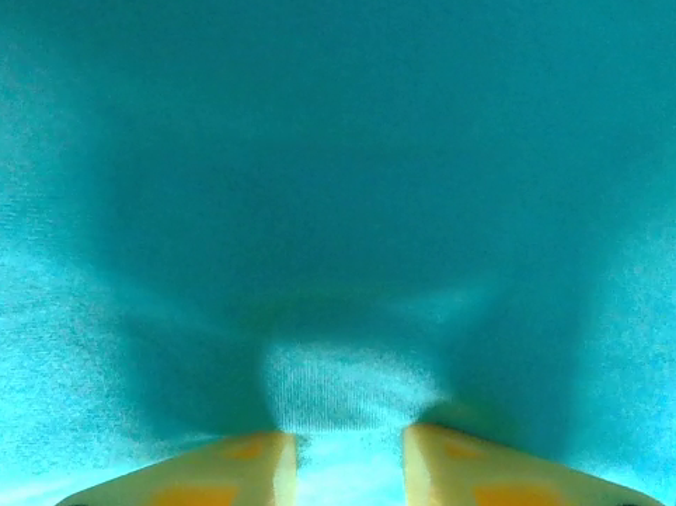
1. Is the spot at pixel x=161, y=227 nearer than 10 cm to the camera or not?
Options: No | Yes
Yes
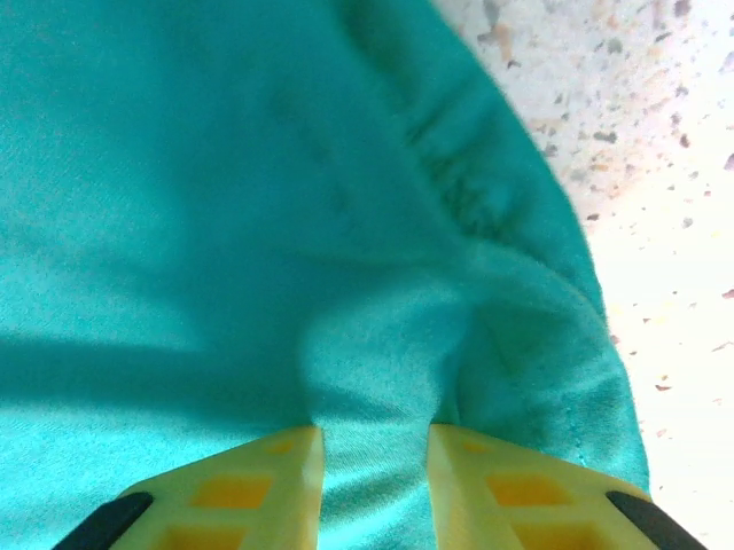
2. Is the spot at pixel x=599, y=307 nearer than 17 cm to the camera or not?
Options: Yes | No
Yes
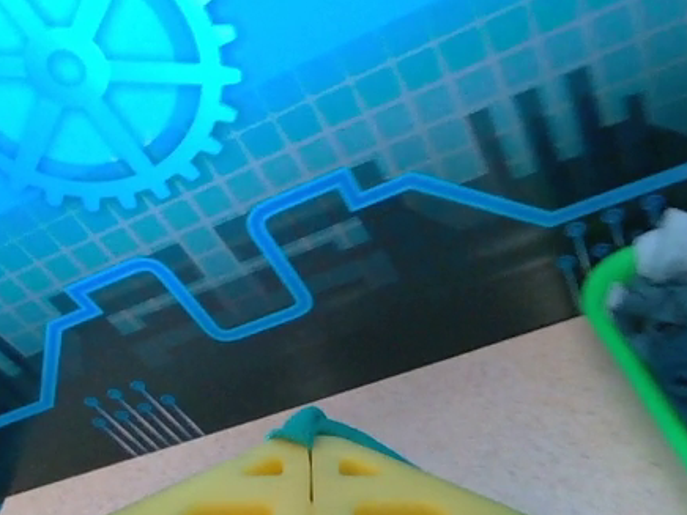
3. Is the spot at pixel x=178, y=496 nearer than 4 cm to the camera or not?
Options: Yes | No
No
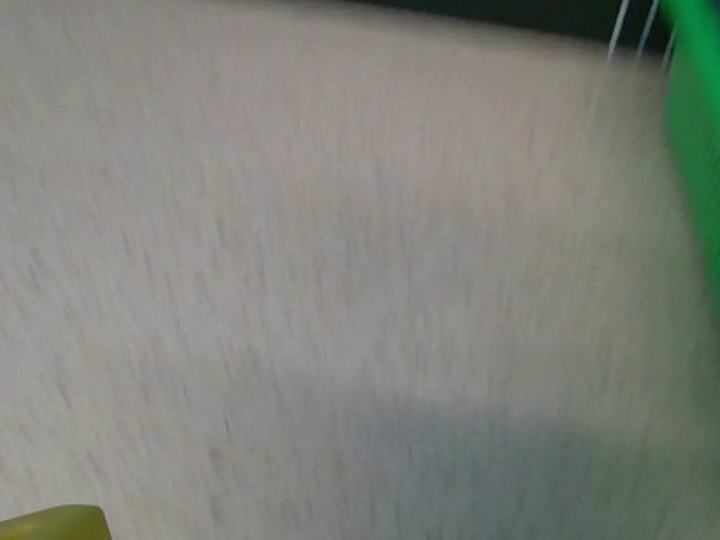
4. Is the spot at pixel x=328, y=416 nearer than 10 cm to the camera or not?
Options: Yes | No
No
